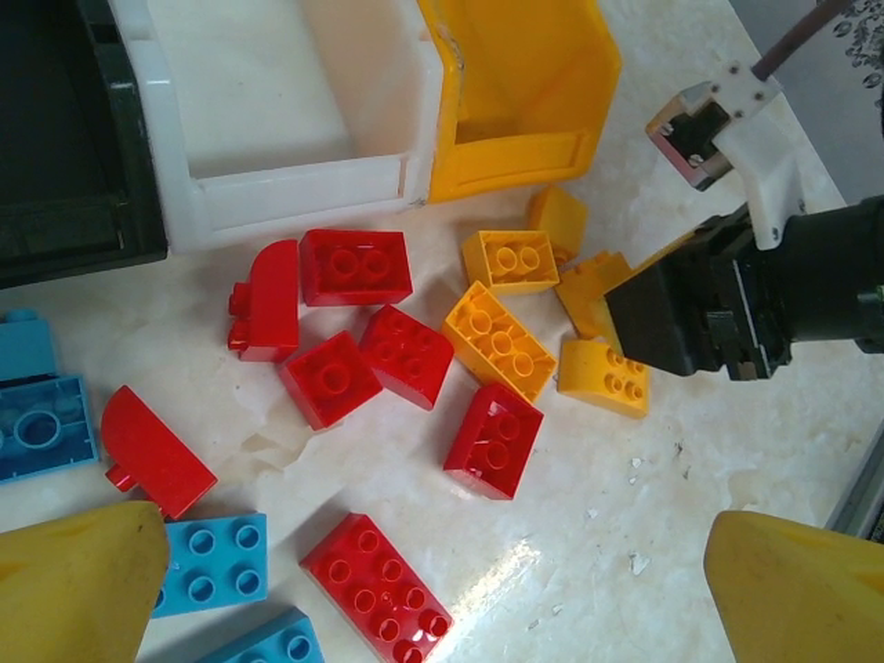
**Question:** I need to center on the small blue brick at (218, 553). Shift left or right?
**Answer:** left

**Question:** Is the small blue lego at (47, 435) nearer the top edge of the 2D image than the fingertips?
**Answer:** yes

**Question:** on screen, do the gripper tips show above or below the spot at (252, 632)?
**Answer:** above

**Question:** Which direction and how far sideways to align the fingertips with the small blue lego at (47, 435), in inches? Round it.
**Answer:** 5 in left

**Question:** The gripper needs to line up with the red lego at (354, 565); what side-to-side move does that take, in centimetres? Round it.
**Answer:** 3 cm left

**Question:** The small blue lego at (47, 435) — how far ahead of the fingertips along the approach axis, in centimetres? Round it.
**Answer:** around 8 cm

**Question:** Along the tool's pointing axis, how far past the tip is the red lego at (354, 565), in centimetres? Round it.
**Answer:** around 9 cm

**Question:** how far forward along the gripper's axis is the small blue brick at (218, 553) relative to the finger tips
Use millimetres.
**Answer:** around 75 mm

